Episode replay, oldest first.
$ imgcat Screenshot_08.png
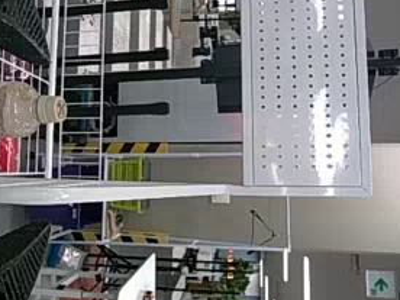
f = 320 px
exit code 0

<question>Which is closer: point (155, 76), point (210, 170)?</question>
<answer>point (155, 76)</answer>
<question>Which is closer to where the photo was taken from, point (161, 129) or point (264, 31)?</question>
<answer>point (264, 31)</answer>
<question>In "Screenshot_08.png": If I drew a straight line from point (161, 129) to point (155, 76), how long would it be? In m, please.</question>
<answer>0.79 m</answer>
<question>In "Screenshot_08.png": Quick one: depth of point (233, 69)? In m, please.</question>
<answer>1.44 m</answer>
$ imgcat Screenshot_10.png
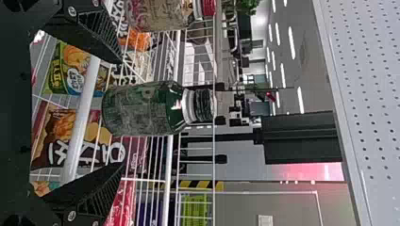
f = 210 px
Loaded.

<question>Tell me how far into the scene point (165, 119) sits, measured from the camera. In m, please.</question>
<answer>0.23 m</answer>
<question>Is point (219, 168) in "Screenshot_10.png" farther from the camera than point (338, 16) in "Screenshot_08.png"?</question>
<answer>yep</answer>
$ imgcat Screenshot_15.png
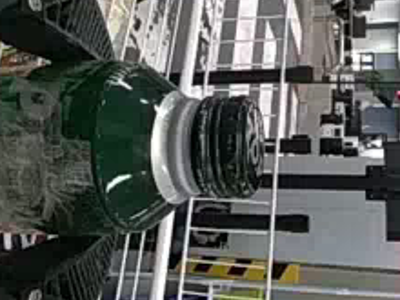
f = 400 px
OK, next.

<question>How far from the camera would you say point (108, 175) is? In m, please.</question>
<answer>0.14 m</answer>
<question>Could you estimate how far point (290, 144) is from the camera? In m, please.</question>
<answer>1.55 m</answer>
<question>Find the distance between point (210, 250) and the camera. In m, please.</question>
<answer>2.09 m</answer>
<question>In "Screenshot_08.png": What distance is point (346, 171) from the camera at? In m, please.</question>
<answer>0.49 m</answer>
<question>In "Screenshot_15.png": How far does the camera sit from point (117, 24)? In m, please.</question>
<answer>0.45 m</answer>
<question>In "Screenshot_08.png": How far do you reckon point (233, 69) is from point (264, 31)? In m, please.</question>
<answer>0.93 m</answer>
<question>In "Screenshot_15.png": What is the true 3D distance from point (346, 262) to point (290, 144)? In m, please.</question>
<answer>0.71 m</answer>
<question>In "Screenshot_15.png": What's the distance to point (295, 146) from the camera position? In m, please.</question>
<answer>1.54 m</answer>
